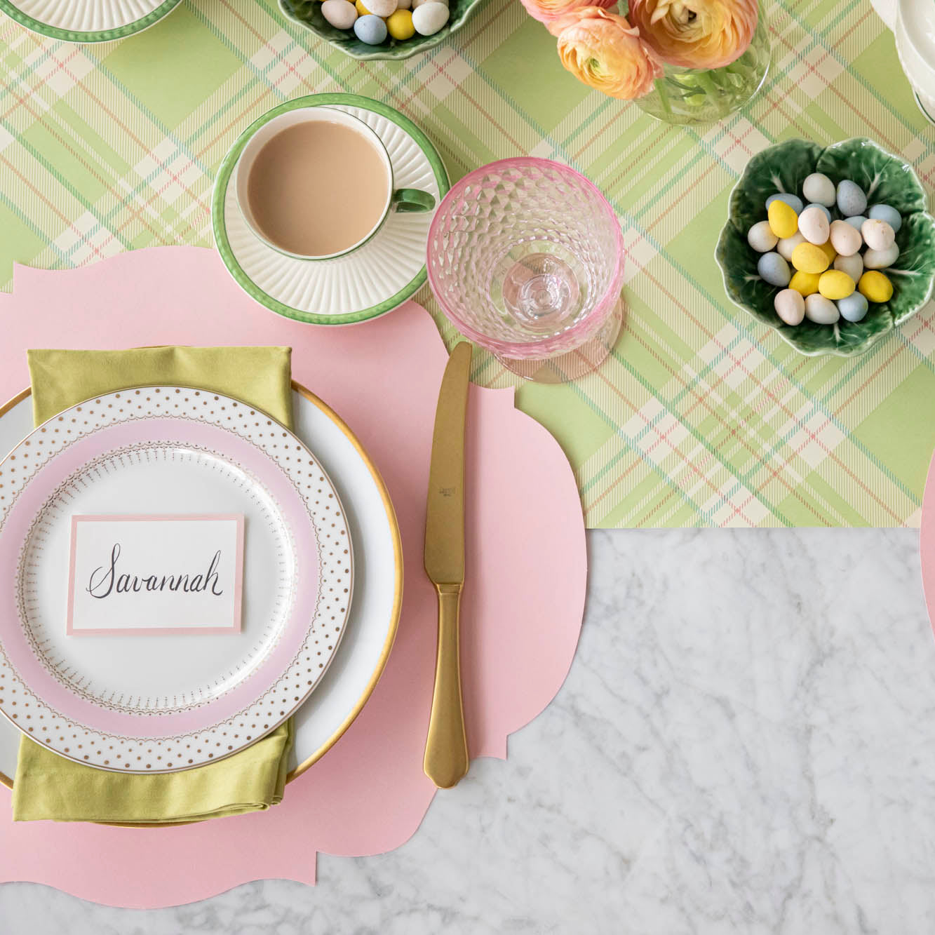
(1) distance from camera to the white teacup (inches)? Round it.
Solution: 28 inches
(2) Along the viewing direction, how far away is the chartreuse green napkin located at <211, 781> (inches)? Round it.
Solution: 27 inches
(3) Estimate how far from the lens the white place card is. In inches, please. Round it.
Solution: 28 inches
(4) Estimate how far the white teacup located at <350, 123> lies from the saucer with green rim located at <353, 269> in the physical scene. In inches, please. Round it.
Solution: 3 inches
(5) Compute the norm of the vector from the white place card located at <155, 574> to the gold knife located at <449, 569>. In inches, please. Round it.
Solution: 6 inches
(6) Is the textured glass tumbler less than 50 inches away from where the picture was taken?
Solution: yes
